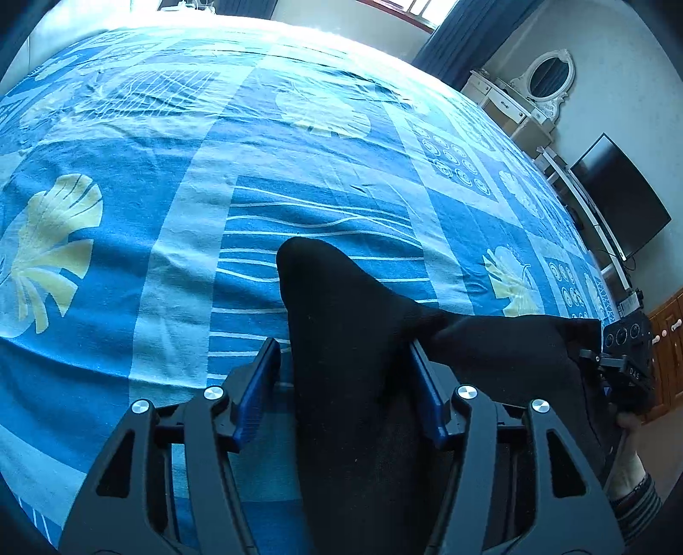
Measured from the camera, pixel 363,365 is 102 millimeters away.
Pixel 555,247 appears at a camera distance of 390 millimeters.
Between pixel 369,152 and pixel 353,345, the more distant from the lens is pixel 369,152.
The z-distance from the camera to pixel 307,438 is 94 millimeters.
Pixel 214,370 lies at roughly 104 millimeters from the camera.
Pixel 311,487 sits 84 millimeters from the camera.
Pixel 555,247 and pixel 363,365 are 513 millimeters apart.
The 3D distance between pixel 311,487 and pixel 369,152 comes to 280 millimeters.
